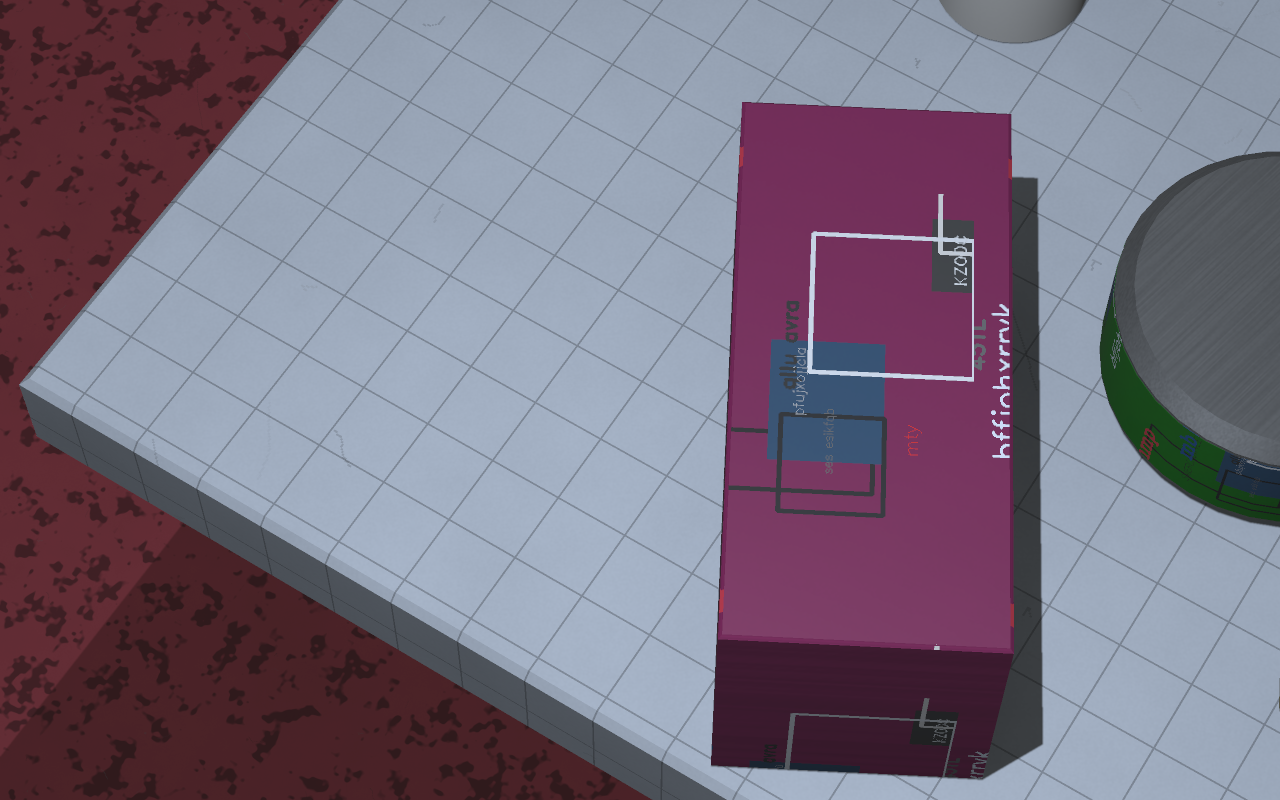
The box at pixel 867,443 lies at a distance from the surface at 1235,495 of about 11 cm.
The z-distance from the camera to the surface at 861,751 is 70 cm.
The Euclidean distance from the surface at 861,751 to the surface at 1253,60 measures 22 cm.
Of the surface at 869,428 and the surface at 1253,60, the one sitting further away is the surface at 1253,60.
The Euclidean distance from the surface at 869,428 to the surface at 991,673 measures 6 cm.
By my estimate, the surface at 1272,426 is 71 cm from the camera.
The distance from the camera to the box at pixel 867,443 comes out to 67 cm.
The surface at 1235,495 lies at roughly 73 cm from the camera.
